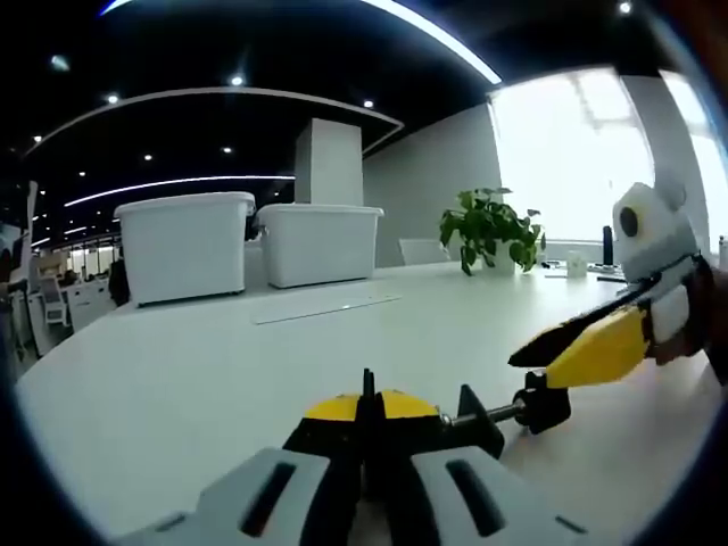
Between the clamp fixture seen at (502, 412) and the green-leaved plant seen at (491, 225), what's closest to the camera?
The clamp fixture
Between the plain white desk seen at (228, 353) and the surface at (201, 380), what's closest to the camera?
The surface at (201, 380)
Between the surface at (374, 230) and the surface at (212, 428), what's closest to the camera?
The surface at (212, 428)
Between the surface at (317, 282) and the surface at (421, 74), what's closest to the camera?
The surface at (317, 282)
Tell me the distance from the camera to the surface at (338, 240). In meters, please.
0.736 m
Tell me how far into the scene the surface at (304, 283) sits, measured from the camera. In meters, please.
0.711 m
